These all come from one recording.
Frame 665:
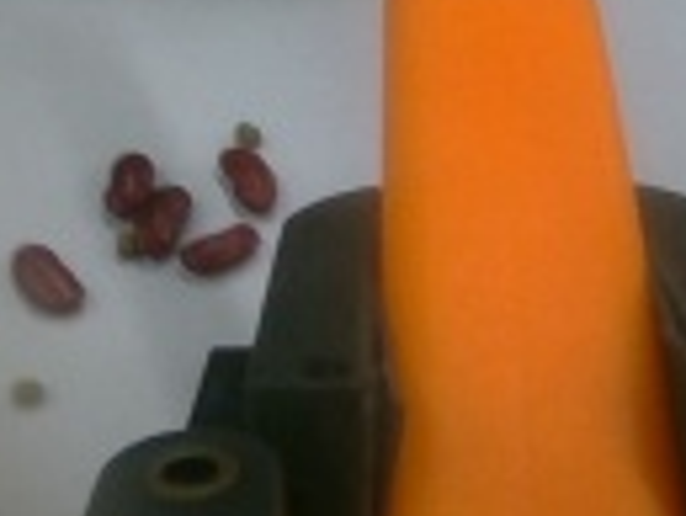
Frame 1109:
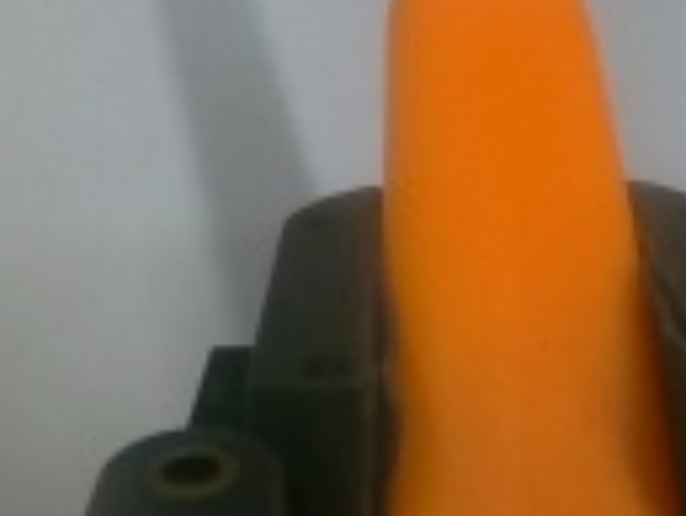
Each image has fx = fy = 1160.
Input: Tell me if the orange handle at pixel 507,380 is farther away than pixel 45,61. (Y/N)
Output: N
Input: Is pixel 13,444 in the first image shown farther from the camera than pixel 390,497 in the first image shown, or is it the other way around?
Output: Pixel 13,444 in the first image shown
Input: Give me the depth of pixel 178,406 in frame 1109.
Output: ~160 mm
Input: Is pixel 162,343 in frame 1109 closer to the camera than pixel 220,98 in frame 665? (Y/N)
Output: Y
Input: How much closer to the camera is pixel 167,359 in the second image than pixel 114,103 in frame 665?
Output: 82 mm
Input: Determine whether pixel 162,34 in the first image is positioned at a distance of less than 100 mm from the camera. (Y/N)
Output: N
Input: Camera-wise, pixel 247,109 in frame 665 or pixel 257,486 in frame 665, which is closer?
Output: Pixel 257,486 in frame 665
